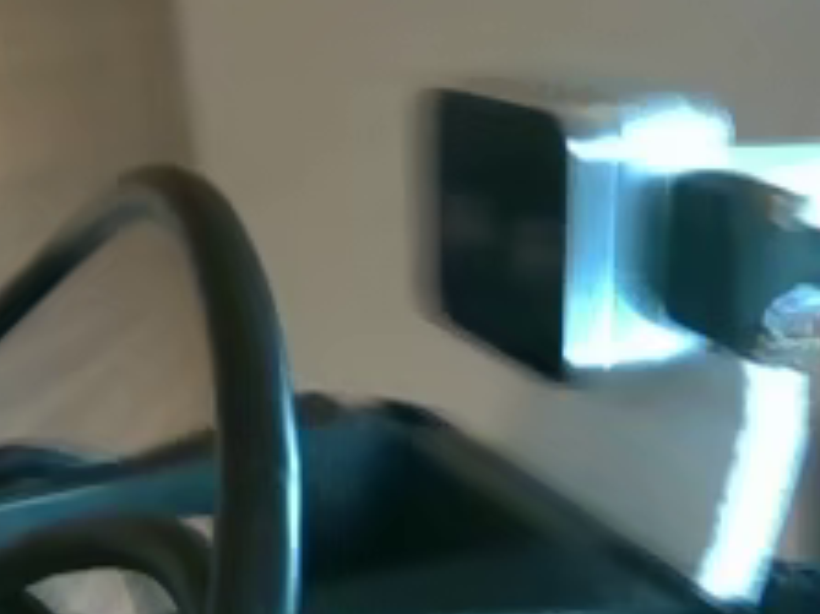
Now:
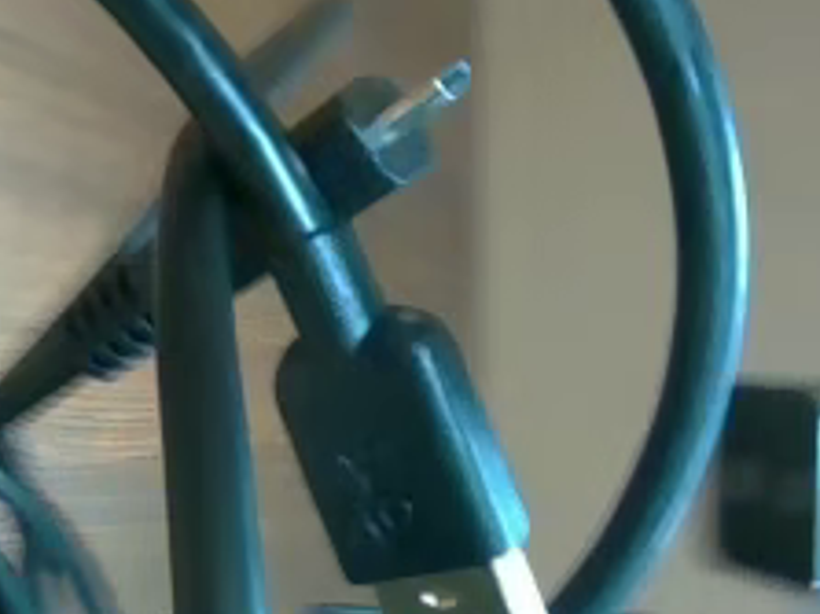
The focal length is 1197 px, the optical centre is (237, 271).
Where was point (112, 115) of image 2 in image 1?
out of view
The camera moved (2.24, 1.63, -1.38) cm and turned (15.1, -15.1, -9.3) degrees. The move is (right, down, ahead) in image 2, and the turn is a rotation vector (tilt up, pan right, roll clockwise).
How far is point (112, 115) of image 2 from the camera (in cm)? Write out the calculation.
In image 1: out of view, so can't triangulate
Depth ≈ 50.0 cm
